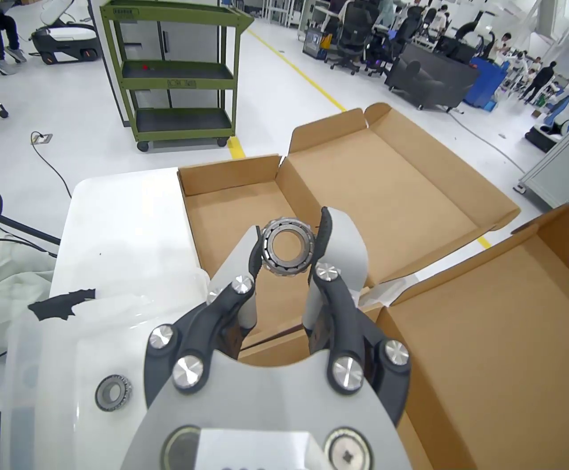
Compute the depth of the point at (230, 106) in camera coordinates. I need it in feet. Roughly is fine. 5 ft
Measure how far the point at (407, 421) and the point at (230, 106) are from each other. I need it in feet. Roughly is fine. 6 ft
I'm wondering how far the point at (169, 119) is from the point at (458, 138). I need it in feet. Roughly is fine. 9 ft
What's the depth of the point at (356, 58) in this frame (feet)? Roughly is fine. 9 ft
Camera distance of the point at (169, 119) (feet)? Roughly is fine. 4 ft
